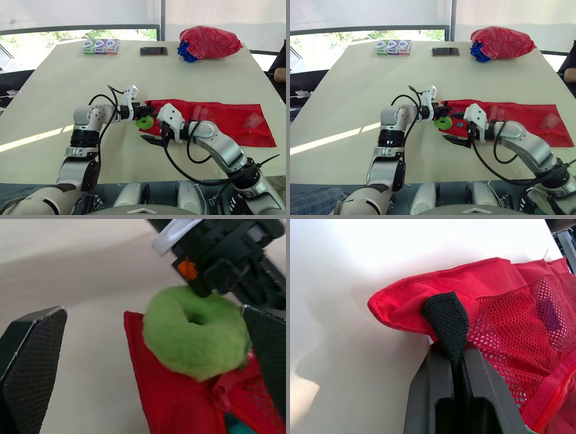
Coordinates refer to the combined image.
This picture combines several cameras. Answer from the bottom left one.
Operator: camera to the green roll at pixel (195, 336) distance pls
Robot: Around 11.8cm
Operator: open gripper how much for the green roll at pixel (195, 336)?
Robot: Around 5.3cm
